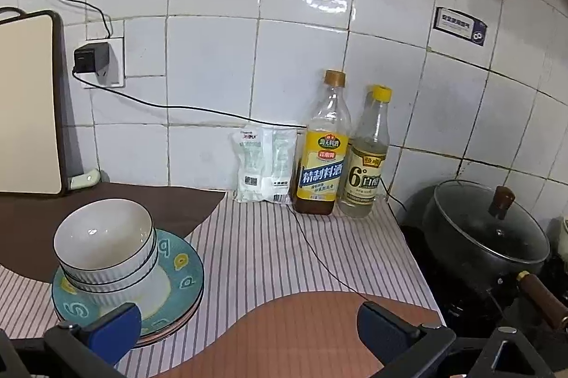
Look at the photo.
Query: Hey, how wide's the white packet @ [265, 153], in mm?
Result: 97 mm, roughly.
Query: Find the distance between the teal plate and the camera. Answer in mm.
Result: Depth: 428 mm.
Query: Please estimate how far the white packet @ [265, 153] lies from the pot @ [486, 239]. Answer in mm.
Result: Roughly 408 mm.
